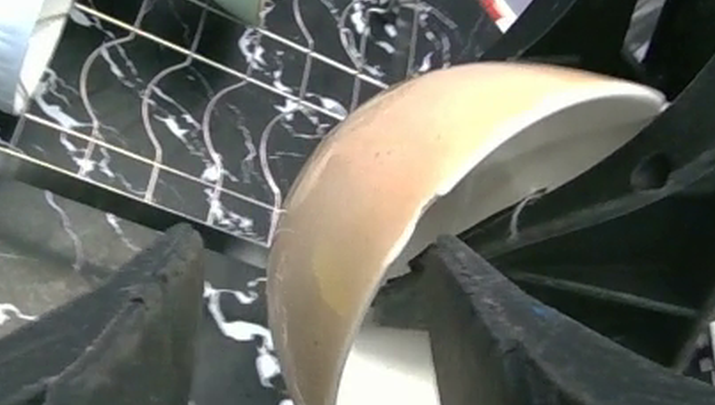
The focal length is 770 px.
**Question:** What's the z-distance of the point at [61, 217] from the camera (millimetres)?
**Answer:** around 443 millimetres

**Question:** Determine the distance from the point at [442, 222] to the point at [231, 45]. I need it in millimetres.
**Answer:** around 371 millimetres

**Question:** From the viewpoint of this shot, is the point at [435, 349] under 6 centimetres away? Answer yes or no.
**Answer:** no

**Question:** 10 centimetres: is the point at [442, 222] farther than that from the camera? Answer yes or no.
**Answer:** yes

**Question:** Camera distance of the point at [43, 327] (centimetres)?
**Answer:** around 9.5 centimetres

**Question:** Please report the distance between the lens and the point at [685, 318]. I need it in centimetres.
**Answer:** around 19.9 centimetres

